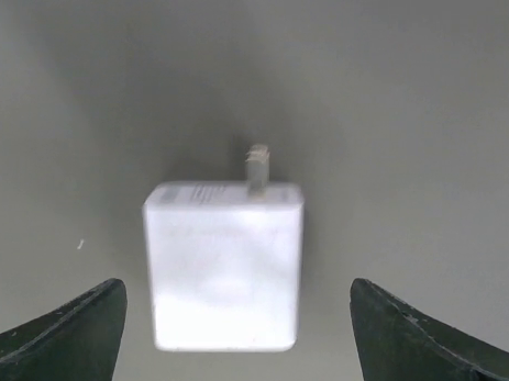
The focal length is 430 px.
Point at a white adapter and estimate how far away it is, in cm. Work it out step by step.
Location: (222, 239)
Edges: (223, 182), (223, 350)
Apparent span = 350 - 182 = 168 px
Real span: about 6.3 cm
Distance = focal length * real span / apparent span = 430 * 6.3 / 168 = 16.1 cm
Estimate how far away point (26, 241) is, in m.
0.180
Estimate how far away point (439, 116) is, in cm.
16.4
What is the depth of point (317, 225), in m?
0.179
